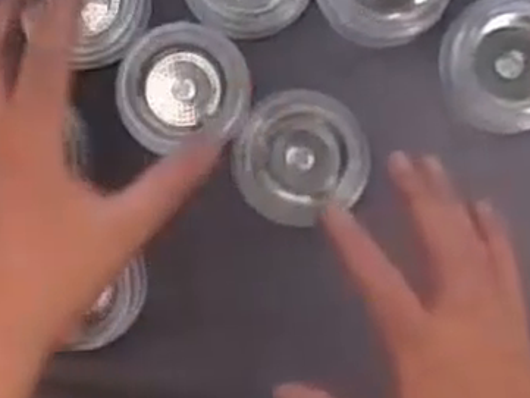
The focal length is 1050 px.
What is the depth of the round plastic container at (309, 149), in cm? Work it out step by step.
Edge pixels: (231, 160), (371, 160)
Actual size ≈ 6.7 cm
Apparent size = 371 − 231 = 140 px
Distance = focal length × actual size ÷ apparent size = 1050 × 6.7 ÷ 140 = 50.2 cm
